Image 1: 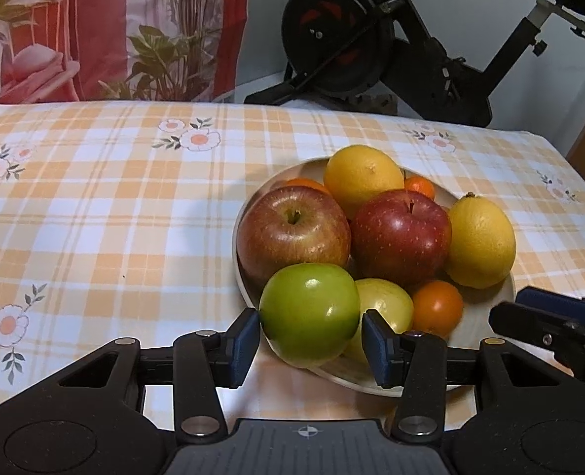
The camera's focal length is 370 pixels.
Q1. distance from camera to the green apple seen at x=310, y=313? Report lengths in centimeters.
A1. About 14.0 cm

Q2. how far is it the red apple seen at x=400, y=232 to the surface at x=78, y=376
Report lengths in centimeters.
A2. About 17.4 cm

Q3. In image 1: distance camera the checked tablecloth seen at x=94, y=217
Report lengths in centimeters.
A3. About 25.0 cm

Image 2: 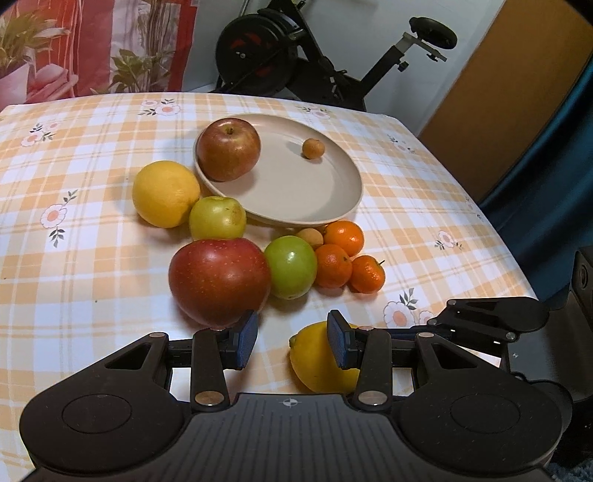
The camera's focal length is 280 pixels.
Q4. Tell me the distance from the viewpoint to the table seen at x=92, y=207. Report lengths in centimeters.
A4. About 21.5 cm

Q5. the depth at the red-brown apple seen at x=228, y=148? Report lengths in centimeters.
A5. About 23.7 cm

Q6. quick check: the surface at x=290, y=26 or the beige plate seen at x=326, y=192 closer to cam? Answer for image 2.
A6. The beige plate seen at x=326, y=192

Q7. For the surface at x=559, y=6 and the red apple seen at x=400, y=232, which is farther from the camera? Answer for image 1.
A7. The surface at x=559, y=6

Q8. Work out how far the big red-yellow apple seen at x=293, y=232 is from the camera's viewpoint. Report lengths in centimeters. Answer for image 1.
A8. About 19.0 cm

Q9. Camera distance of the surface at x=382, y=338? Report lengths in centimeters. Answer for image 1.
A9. About 11.6 cm

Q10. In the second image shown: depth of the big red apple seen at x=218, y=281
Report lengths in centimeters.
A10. About 16.0 cm

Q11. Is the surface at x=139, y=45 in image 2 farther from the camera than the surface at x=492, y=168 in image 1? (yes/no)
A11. Yes

